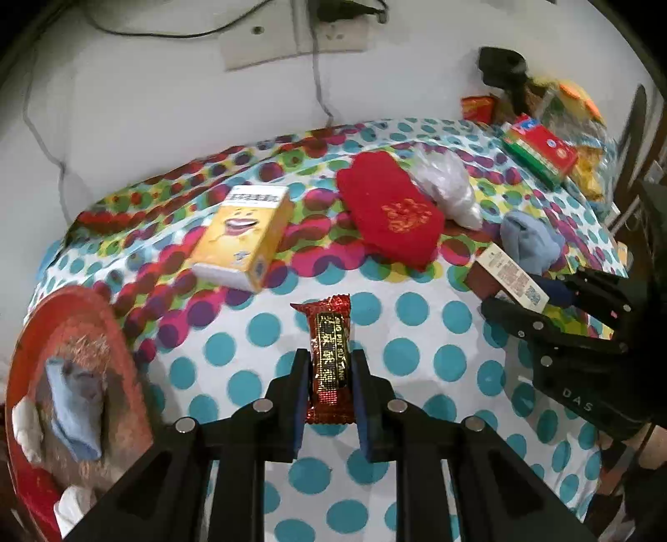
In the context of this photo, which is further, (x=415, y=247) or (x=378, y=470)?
(x=415, y=247)

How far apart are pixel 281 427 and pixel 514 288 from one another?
0.158m

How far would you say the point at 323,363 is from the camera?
10.9 cm

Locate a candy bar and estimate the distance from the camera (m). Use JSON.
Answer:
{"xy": [328, 358], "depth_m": 0.110}

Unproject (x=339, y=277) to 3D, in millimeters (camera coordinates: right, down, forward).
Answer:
(8, -7, 183)

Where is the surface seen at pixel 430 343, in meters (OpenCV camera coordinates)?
(0.066, 0.036, 0.154)

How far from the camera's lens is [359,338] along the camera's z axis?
0.159 meters

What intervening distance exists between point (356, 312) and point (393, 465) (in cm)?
10.1

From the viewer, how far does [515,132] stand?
24.6 centimetres

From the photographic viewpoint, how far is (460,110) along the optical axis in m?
0.317

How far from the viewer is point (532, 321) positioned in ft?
0.376

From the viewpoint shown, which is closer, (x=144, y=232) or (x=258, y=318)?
(x=258, y=318)

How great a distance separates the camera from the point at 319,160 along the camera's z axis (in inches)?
10.17

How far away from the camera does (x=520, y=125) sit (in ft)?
0.781

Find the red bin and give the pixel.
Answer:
[25, 358]

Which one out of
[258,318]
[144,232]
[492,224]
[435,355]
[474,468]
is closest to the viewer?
[474,468]

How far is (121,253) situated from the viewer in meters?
0.212

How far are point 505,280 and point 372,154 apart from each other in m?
0.137

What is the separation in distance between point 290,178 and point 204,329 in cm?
17.0
